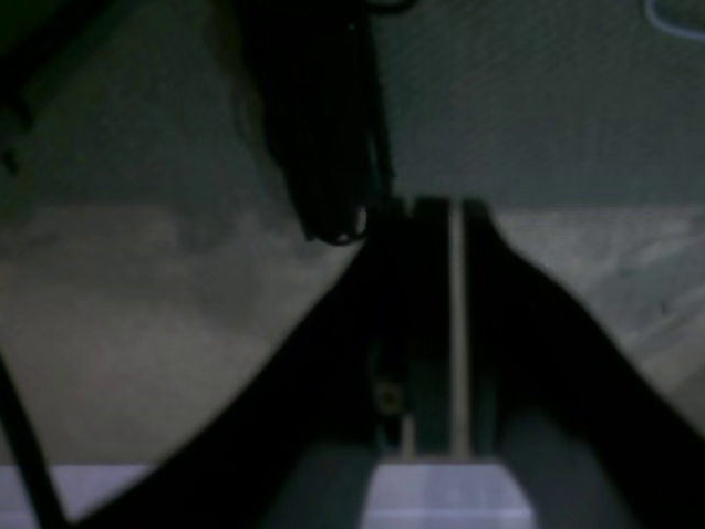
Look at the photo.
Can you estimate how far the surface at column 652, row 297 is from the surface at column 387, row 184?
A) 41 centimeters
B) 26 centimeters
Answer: A) 41 centimeters
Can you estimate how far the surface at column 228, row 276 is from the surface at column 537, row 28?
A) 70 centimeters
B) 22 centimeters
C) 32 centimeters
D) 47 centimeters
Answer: D) 47 centimeters
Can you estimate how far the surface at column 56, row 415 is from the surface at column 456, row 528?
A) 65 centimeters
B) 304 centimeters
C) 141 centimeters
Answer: A) 65 centimeters
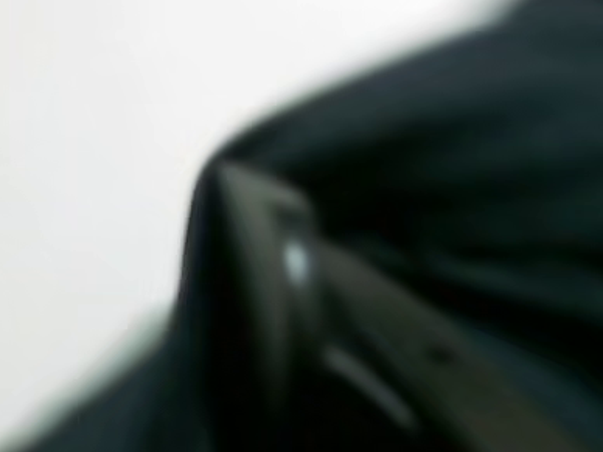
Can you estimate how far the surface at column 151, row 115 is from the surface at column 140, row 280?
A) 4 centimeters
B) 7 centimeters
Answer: A) 4 centimeters
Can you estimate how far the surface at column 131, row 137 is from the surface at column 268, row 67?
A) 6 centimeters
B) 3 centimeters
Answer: B) 3 centimeters
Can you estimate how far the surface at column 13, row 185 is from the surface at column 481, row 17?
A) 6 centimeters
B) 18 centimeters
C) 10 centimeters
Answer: C) 10 centimeters
